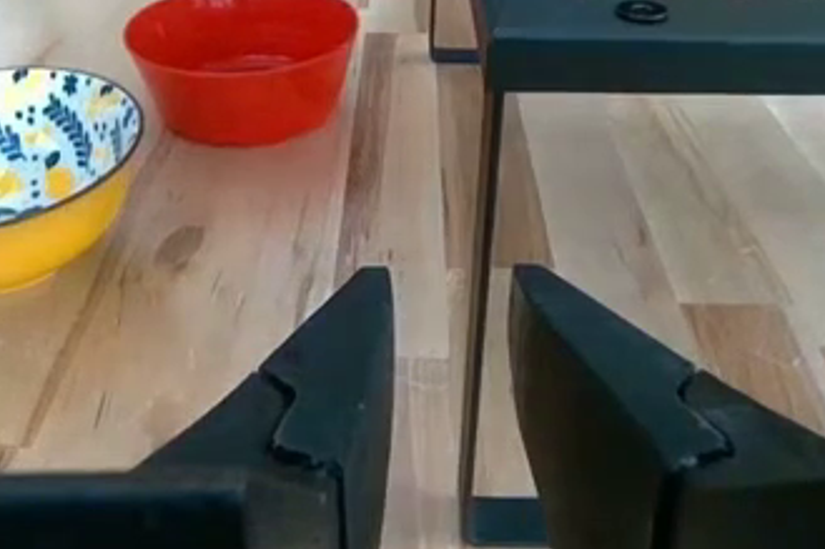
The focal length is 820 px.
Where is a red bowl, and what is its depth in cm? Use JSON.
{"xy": [241, 46], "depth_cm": 46.6}
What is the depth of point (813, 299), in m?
0.310
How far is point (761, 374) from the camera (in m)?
0.279
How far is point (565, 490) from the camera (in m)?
0.082
